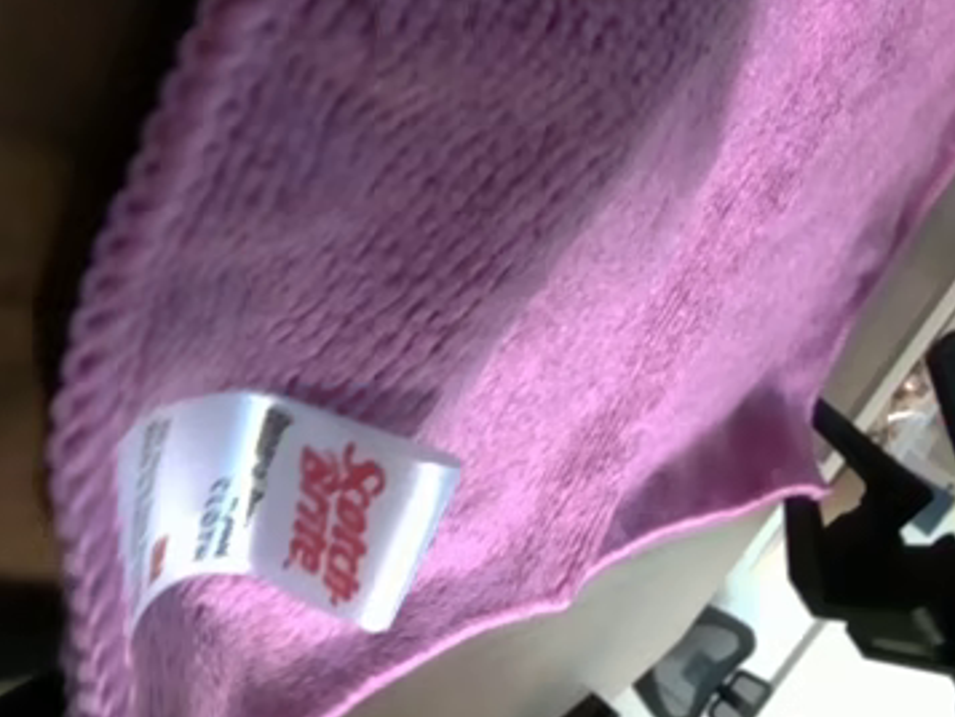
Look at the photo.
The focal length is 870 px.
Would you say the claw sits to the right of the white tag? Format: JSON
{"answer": true}
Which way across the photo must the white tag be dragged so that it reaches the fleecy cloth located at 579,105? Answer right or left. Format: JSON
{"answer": "right"}
